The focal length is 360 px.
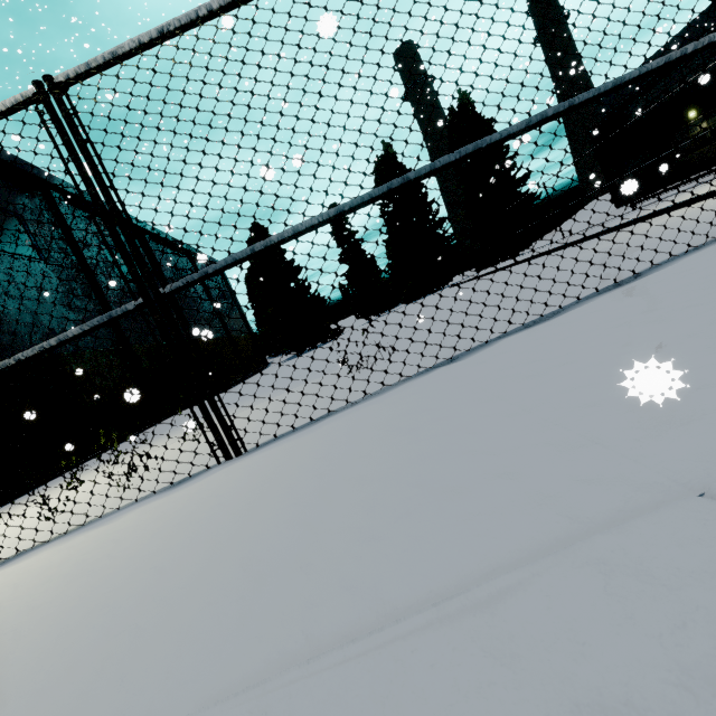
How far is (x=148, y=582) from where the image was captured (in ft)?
4.63

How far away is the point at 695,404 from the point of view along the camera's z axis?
99 cm

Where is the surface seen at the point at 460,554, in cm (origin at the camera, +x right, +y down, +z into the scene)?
(24, 45, 83)

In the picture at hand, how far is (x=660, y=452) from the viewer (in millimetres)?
860

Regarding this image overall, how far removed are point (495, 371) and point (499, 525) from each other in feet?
4.30

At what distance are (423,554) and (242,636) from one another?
1.62 ft

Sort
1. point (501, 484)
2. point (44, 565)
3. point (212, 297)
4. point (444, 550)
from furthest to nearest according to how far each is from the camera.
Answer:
point (212, 297) → point (44, 565) → point (501, 484) → point (444, 550)

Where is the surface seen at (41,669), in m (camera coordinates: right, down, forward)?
(-1.01, 0.99, 1.14)

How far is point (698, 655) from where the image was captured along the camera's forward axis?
45cm

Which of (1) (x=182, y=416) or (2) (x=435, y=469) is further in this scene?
(1) (x=182, y=416)

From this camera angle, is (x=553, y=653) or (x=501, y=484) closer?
(x=553, y=653)

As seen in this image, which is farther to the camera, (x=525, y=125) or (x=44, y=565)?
(x=525, y=125)

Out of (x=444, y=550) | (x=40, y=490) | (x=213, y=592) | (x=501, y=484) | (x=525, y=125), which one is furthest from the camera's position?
(x=40, y=490)

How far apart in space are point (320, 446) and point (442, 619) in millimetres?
1514

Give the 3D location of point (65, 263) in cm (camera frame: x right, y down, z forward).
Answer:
(-1664, -538, 2036)

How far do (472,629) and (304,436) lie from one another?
198 cm

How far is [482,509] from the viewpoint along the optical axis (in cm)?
94

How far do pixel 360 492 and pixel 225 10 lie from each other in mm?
3277

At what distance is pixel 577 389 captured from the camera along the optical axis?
4.49 ft

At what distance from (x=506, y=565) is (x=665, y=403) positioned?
732 millimetres

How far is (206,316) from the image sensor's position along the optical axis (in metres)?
38.3

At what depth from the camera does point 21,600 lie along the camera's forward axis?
1834 mm

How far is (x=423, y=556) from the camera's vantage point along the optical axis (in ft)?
2.87
